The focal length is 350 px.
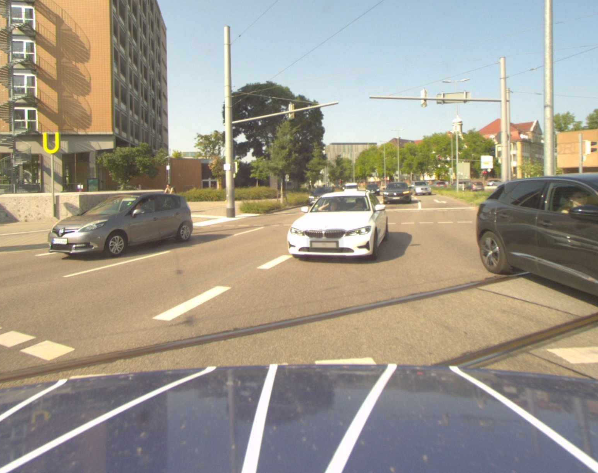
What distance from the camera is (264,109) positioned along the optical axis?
5705 centimetres

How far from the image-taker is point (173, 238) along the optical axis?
1054 cm

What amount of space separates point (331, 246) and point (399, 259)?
184cm

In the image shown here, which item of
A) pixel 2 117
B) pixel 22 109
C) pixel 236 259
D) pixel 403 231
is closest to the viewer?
pixel 236 259

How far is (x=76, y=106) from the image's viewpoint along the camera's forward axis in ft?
114

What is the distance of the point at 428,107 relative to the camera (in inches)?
683

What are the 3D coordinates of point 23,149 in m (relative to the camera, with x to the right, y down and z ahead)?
(-29.56, -9.23, 34.67)

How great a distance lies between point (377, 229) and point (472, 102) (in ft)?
41.1

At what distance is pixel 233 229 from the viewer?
50.2ft

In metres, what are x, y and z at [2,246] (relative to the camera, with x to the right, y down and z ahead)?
(-9.83, 0.35, 11.07)

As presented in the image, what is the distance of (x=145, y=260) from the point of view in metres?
8.89

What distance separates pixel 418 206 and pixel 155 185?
3134 centimetres

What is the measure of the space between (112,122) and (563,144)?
57033mm

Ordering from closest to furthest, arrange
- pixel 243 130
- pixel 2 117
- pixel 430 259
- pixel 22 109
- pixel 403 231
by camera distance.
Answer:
pixel 430 259
pixel 403 231
pixel 2 117
pixel 22 109
pixel 243 130

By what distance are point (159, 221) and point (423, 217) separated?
12756mm

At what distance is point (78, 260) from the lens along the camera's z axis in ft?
29.4

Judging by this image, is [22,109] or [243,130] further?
[243,130]

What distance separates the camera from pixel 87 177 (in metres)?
39.9

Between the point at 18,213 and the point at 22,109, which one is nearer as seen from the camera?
the point at 18,213

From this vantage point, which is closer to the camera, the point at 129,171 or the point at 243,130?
the point at 129,171

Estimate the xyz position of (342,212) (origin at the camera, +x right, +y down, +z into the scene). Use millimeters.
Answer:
(1203, -698, 10029)

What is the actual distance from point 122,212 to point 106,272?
11.5 feet

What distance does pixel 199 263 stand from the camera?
8252 mm
